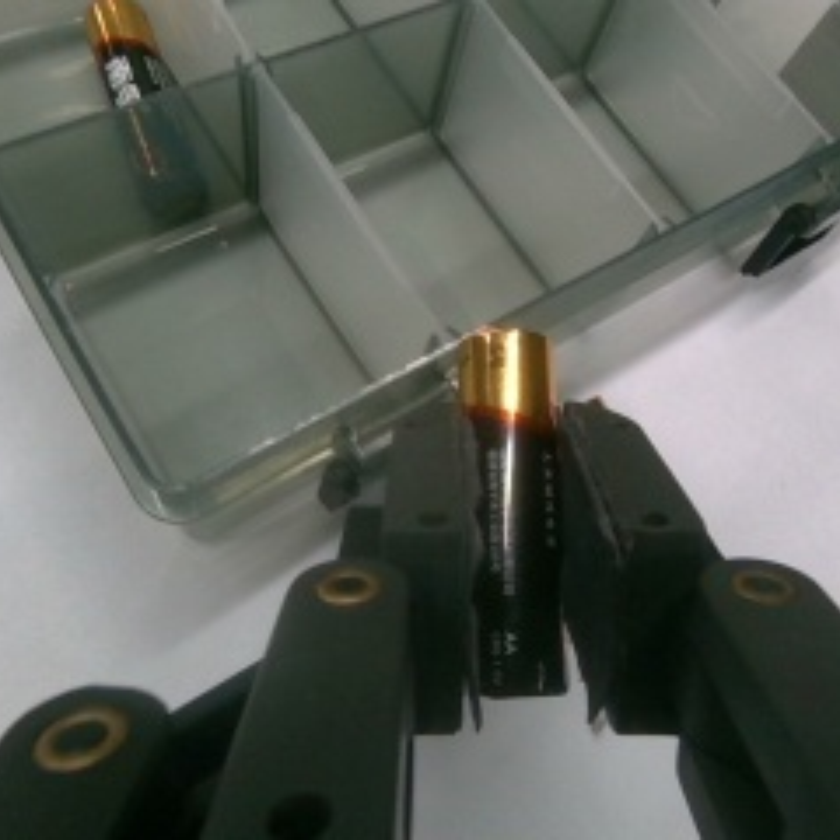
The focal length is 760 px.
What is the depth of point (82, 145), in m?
0.126
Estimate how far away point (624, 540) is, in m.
0.074
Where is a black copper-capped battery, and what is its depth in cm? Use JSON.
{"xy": [505, 386], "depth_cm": 9.5}
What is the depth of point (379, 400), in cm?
11.8
